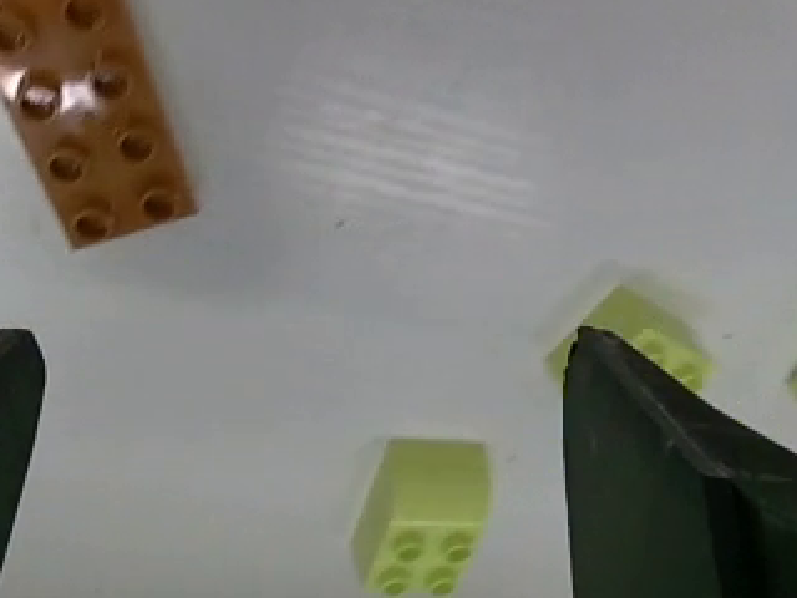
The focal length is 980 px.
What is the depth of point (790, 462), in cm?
9.4
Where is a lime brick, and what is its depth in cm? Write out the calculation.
Location: (422, 519)
Endpoints: (397, 595), (449, 441)
Span in pixels = √((449 - 397)² + (595 - 441)²) = 163 px
Real span ≈ 5.1 cm
Depth = focal length · real span / span in pixels = 980 · 5.1 / 163 = 30.7 cm
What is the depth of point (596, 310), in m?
0.28
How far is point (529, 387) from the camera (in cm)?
29.3
